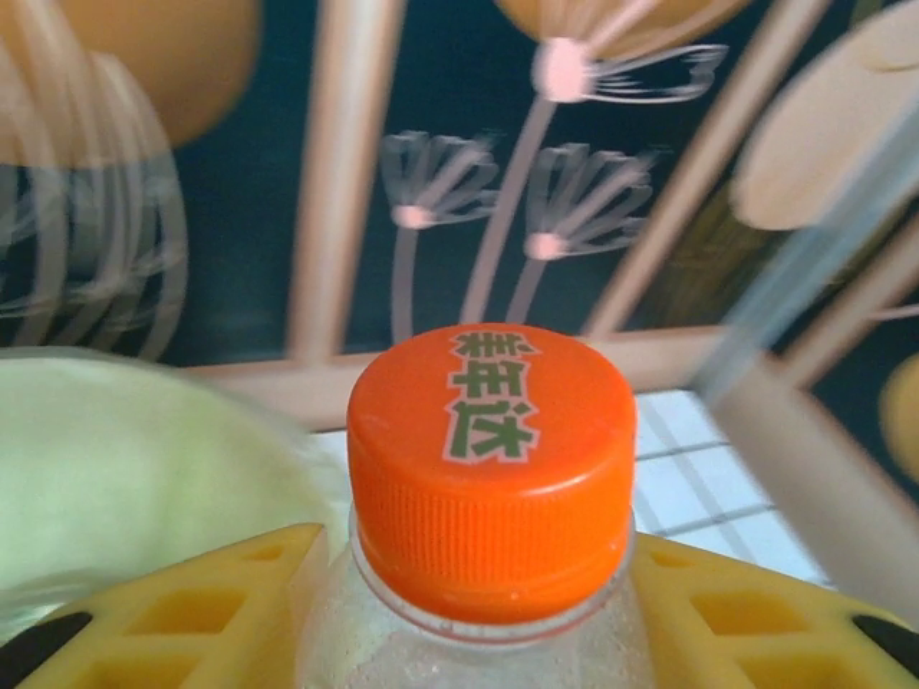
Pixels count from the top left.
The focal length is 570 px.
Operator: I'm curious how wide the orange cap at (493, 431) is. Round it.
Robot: Roughly 3 cm
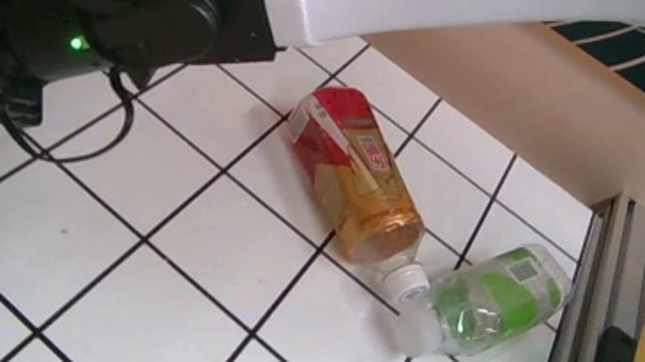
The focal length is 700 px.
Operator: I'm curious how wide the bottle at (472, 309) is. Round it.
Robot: Roughly 6 cm
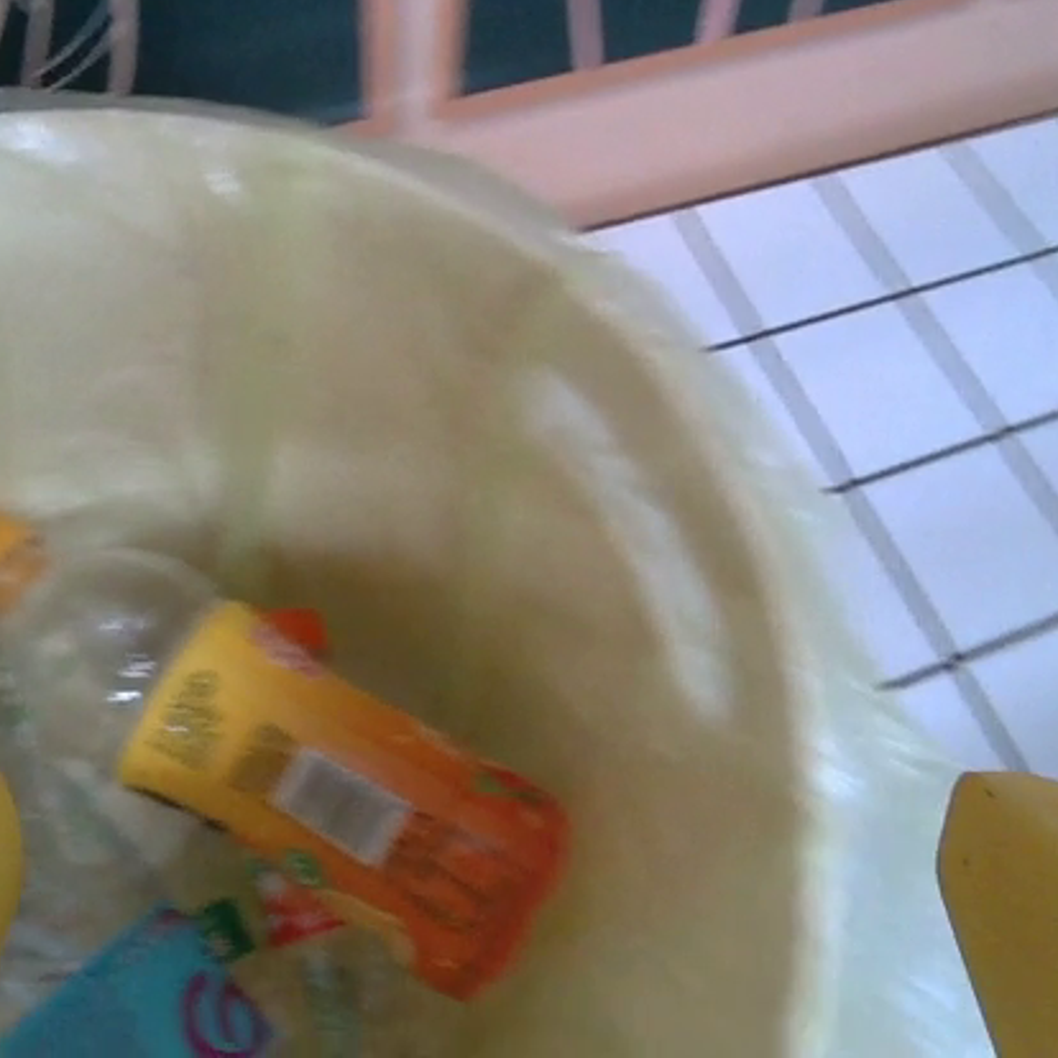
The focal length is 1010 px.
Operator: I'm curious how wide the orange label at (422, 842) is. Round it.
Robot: Roughly 5 cm
